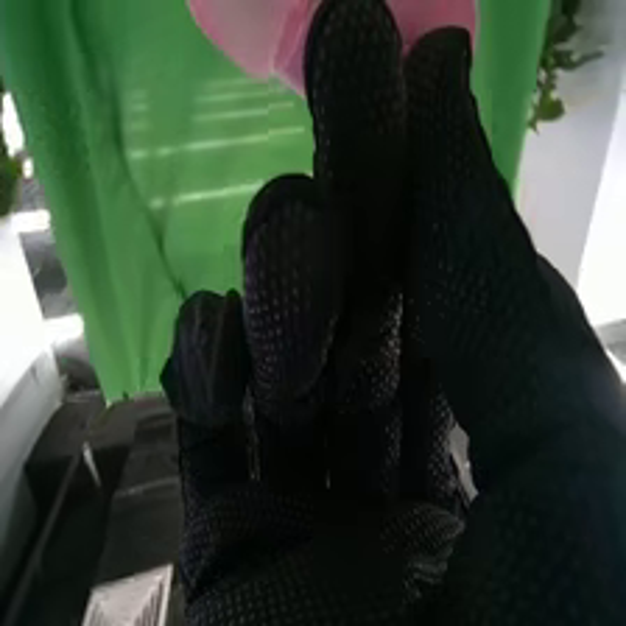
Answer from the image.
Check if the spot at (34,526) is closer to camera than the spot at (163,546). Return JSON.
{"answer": false}
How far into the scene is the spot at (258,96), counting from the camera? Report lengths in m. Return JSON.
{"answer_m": 1.181}
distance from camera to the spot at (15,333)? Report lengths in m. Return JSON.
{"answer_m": 2.524}
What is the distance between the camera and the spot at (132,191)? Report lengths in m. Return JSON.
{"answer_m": 1.149}
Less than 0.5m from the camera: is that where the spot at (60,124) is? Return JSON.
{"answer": false}
